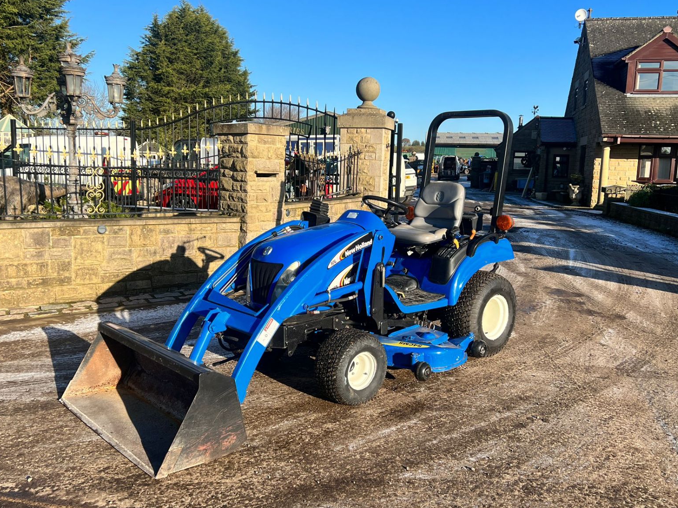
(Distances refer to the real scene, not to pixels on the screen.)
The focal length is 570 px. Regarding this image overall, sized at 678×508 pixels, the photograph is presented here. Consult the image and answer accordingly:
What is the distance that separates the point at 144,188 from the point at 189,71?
2887 centimetres

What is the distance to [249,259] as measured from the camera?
4.41m

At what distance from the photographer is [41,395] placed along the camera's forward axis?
166 inches

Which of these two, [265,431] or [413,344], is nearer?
[265,431]

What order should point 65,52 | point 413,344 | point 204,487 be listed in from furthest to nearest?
1. point 65,52
2. point 413,344
3. point 204,487

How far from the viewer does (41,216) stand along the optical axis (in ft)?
22.6

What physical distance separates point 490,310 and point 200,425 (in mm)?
3095

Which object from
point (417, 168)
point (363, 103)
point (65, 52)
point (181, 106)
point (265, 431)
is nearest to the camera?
point (265, 431)

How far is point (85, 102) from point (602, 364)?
332 inches

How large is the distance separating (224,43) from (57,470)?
41.2m

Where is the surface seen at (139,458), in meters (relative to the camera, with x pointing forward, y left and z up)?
(3.20, 1.11, -1.14)

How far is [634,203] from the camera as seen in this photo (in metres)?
17.6

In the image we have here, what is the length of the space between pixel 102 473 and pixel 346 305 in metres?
2.01

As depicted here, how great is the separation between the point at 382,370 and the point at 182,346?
1.45m

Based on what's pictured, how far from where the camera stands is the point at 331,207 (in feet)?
30.9

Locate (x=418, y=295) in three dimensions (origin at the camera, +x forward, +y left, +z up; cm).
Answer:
(484, -67, -35)

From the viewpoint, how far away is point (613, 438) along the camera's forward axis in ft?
12.5

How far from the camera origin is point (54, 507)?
289cm

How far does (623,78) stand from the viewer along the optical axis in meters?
22.7

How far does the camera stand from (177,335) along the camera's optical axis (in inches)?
162

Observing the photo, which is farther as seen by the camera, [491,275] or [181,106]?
[181,106]

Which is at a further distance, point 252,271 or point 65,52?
point 65,52

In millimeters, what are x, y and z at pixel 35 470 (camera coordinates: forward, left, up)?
(3215, 1708, -1217)
